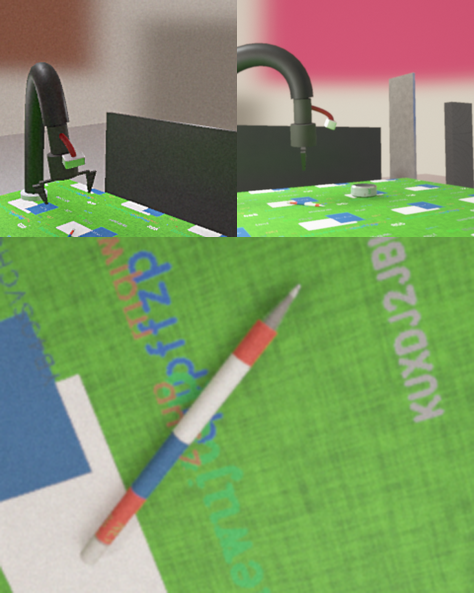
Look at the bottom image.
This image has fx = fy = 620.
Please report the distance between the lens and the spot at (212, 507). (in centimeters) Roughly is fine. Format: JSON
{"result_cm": 24}

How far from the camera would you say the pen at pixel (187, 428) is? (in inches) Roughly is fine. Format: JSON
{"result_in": 9}

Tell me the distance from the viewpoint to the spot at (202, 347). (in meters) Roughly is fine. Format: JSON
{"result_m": 0.22}

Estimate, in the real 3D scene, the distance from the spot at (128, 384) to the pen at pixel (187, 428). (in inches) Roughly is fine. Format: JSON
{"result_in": 1}

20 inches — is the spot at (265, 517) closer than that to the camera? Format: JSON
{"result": true}

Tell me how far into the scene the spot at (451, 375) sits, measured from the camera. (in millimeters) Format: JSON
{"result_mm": 229}

